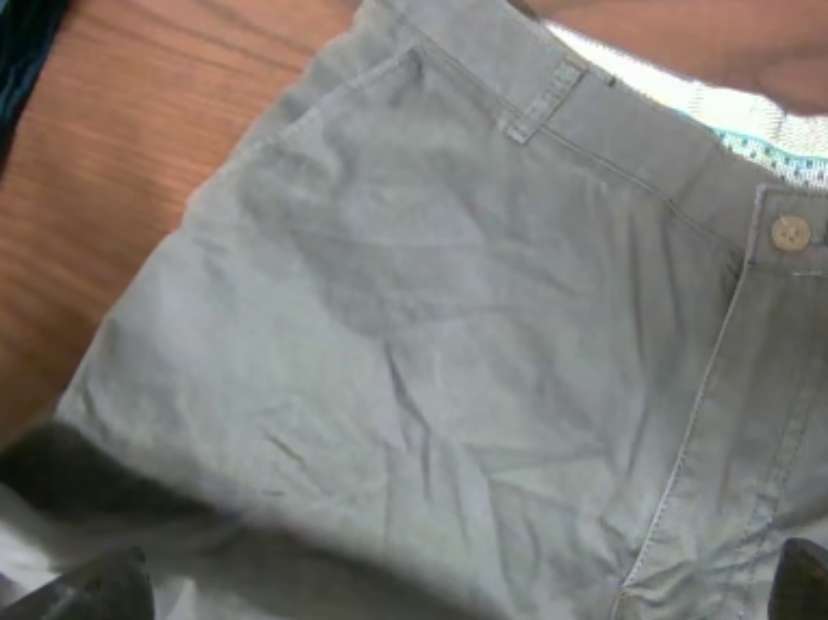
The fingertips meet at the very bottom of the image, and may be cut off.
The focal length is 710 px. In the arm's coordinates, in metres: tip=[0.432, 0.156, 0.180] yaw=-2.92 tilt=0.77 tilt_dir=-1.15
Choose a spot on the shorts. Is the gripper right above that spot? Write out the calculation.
Shorts: at (484, 347)
Where the gripper would land: (547, 586)
Gap right in the image ≈ -0.023 m
Gap up in the image ≈ 0.095 m
Image right, in the arm's axes = (cos(yaw), sin(yaw)) = (cos(-2.92), sin(-2.92)) = (-0.976, -0.220)
Image up, in the arm's axes = (-sin(yaw), cos(yaw)) = (0.220, -0.976)
Move = gap right * image right + gap up * image up = -0.023 * (-0.976, -0.220) + 0.095 * (0.220, -0.976) = (0.043, -0.088) m
Goal = tip + move = (0.432, 0.156) + (0.043, -0.088) = (0.475, 0.068) m
Distance to move = sqrt(0.043^2 + (-0.088)^2) = 0.098 m
Lined up (within 0.02 m)? 0.098 >= 0.02, so no
